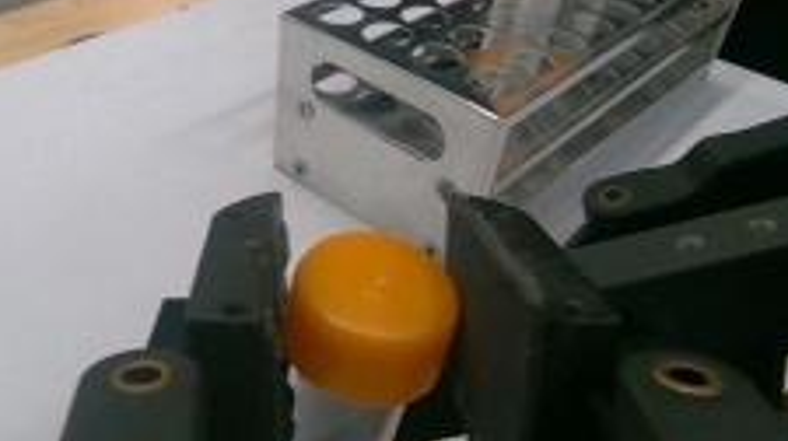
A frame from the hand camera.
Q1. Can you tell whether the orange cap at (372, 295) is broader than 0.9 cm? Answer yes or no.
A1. yes

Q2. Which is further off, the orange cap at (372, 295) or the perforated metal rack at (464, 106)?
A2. the perforated metal rack

